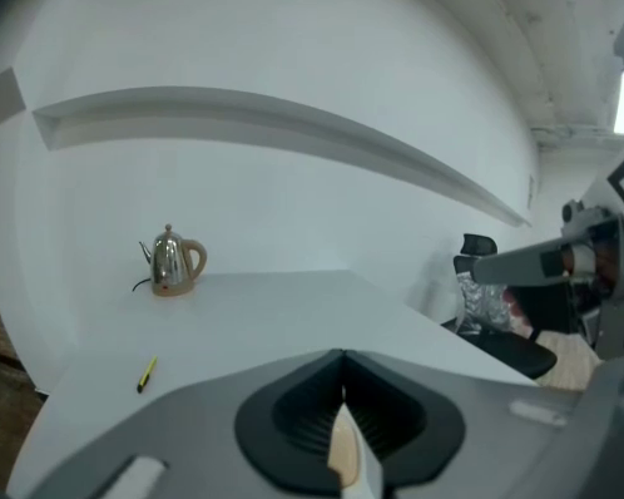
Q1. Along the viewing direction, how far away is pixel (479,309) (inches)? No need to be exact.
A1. 35 inches

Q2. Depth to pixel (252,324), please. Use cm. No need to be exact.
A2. 48 centimetres

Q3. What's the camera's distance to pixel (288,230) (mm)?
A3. 874 millimetres

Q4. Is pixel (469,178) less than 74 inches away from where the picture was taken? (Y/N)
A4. Y

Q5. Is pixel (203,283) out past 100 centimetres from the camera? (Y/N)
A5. N

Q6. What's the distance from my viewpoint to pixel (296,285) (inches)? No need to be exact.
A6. 30 inches

